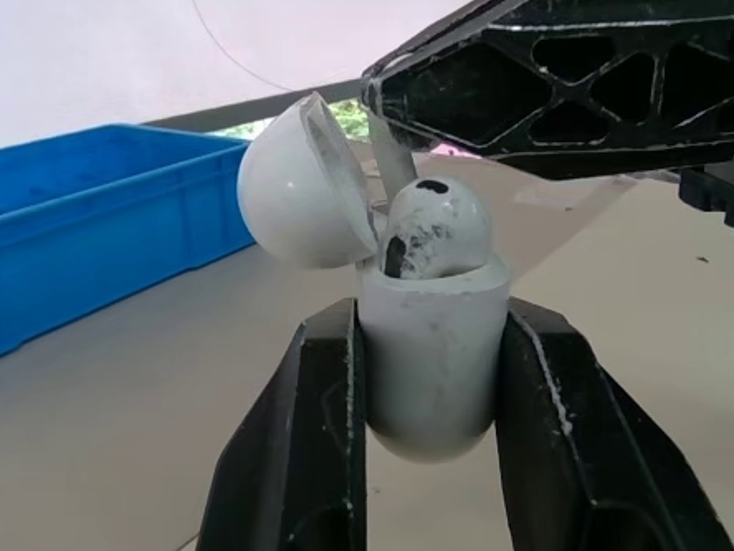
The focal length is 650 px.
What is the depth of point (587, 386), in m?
0.07
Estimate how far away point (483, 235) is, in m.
0.08
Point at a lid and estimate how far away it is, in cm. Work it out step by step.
Position in the image: (305, 186)
Opposite edges: (271, 121), (334, 267)
Span in pixels = sqrt((334 - 271)^2 + (267 - 121)^2) = 159 px
Real span: about 2.0 cm
Distance = focal length * real span / span in pixels = 650 * 2.0 / 159 = 8.2 cm
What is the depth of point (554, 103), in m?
0.08
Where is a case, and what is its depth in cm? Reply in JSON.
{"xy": [432, 361], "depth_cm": 7.9}
